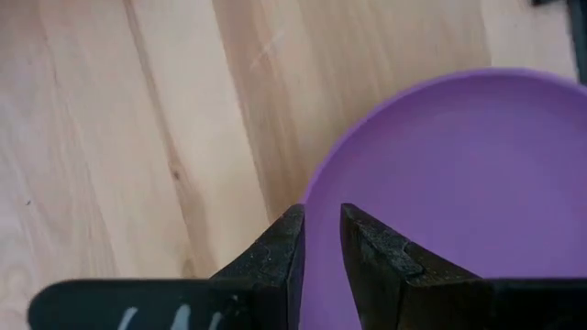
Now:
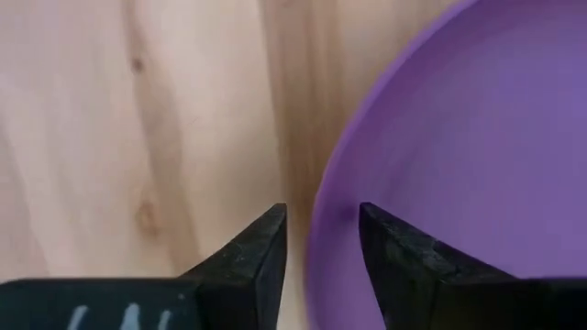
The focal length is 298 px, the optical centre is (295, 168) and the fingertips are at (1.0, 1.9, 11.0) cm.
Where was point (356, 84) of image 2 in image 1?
[310, 154]
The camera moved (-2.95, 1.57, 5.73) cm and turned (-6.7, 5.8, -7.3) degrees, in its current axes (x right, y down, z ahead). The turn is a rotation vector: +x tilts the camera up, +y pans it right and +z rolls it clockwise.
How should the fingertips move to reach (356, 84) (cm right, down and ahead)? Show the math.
Same point in image 1: (310, 154)
Lens distortion: small
Without the rotation = (310, 154) rotated by (6.7, -5.8, 7.3) degrees = (284, 119)
Shift in x = 284 - 356 = -72 px
Pixels from centre = 284 - 295 = -11 px
Depth = (focal length × move right - pixels from centre × move ahead) / shift = (298 × (-2.95) - (-11) × 5.73) / (-72) = (-879.1 - (-63.03)) / (-72) = -816.07 / (-72) = 11.3 cm
Right of the camera = (x - centre x) × depth / focal length = (356 - 295) × 11.3 / 298 = 2.3 cm
Down from the camera = (y - centre y) × depth / focal length = (84 - 168) × 11.3 / 298 = -3.2 cm
From the fingertips = (right, down, depth) - fingertips = (2.3, -3.2, 11.3) - (1.0, 1.9, 11.0) = (1.3, -5.1, 0.3) cm
Between the fingers? no
